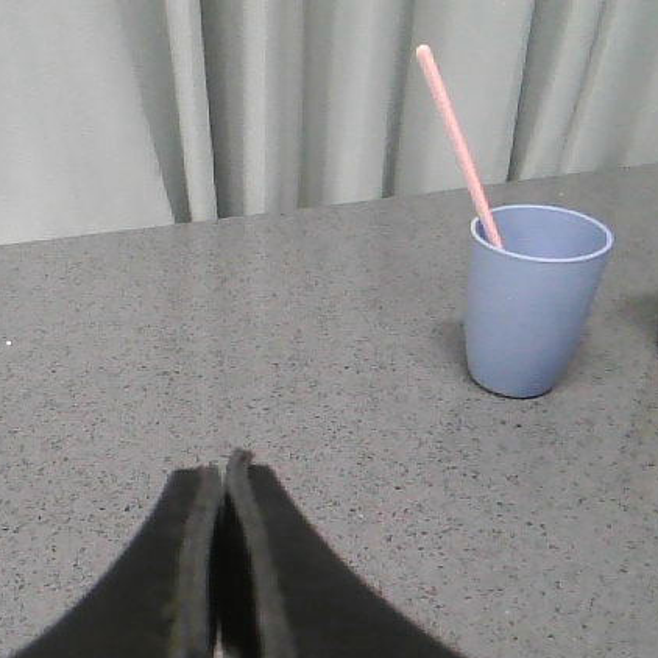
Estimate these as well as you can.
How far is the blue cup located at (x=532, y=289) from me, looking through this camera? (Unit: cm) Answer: That's 43.5 centimeters.
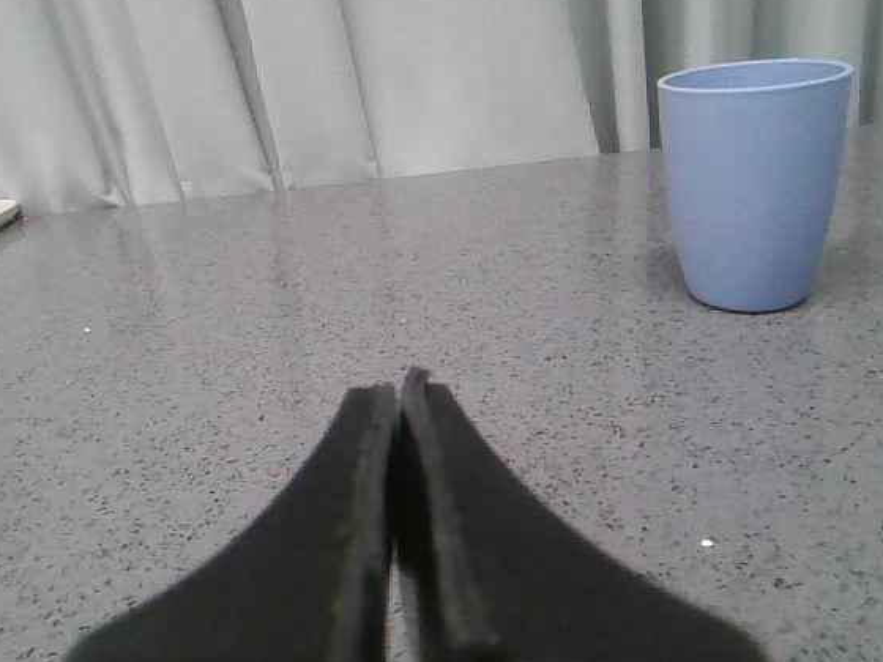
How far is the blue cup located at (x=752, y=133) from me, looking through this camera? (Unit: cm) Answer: That's 31.8 centimeters.
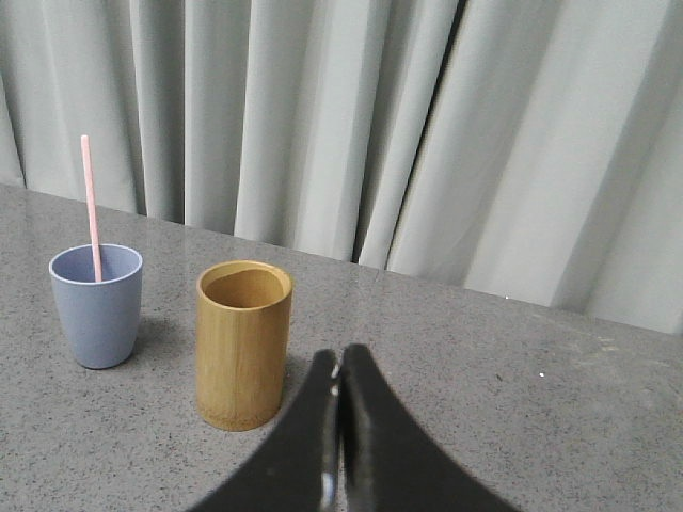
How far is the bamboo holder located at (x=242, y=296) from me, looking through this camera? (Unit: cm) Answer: That's 48.4 centimeters.
